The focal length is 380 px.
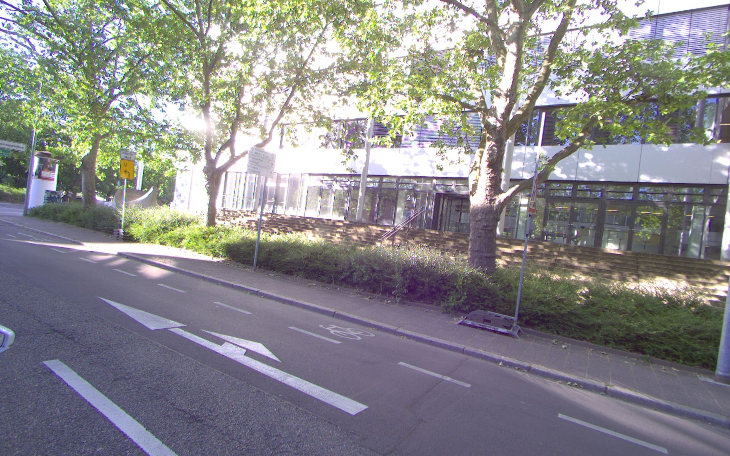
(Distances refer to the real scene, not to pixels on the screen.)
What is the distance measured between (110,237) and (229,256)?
7605 mm

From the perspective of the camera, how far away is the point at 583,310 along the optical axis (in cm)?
765

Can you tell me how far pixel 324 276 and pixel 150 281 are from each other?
4203 millimetres

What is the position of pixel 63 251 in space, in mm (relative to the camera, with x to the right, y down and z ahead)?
(-8980, 380, 11119)

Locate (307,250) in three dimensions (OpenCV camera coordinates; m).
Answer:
(-1.78, 0.37, 11.28)

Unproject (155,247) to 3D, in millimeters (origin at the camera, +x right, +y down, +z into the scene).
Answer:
(-8089, 335, 14373)

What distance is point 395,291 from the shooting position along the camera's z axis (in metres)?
9.12

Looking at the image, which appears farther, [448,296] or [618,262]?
[618,262]

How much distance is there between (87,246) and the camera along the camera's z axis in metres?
13.2

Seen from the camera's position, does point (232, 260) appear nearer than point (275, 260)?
No

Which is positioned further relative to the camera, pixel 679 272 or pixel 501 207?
pixel 679 272

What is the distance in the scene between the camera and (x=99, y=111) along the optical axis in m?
17.8

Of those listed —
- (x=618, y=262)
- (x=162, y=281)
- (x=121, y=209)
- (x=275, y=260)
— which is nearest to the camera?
(x=162, y=281)

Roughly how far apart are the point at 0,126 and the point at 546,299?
50.5m

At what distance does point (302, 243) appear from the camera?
42.2 ft

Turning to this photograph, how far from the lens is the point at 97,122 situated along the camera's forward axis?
687 inches

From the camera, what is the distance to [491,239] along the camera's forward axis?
8.61 meters

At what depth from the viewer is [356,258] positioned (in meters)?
9.97

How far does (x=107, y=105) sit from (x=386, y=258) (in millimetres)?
18362

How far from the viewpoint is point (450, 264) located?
8.79m

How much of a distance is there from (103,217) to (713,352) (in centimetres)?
2070

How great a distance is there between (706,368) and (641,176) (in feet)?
45.6

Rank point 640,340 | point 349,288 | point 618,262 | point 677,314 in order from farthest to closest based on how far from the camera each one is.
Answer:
point 618,262 → point 349,288 → point 677,314 → point 640,340
